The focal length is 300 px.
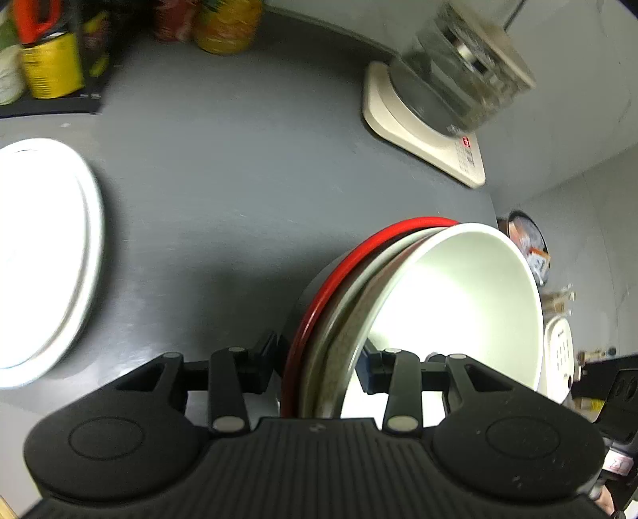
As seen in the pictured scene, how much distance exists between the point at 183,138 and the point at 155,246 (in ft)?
0.370

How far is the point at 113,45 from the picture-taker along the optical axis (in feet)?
0.774

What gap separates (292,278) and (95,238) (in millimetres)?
169

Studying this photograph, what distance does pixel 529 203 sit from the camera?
2.717 ft

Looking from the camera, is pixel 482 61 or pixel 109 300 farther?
pixel 482 61

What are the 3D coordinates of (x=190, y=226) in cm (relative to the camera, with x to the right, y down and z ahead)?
(-10.6, -3.0, 23.6)

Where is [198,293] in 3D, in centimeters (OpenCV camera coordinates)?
(-9.4, 2.4, 22.6)

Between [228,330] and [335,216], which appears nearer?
[228,330]

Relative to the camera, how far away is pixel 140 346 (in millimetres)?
195

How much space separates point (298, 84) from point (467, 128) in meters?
0.223

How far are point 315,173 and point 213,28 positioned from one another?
226 millimetres

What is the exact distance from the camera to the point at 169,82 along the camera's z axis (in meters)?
0.262

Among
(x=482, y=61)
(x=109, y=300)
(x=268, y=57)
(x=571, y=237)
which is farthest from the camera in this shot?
(x=571, y=237)

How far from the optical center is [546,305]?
64.5 cm

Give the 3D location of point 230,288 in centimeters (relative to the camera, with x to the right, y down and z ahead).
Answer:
(-7.0, 2.1, 23.8)

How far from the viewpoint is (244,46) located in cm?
29.6

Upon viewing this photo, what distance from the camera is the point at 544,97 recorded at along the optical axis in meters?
0.403

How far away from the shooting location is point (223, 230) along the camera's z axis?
248mm

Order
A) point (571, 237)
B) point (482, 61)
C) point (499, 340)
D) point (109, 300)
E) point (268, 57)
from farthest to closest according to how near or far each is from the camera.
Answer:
point (571, 237) → point (268, 57) → point (482, 61) → point (109, 300) → point (499, 340)

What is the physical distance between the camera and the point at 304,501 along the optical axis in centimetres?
3.8

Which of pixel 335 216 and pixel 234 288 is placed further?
pixel 335 216

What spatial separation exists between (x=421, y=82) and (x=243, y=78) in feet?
0.699

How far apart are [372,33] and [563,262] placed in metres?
0.847
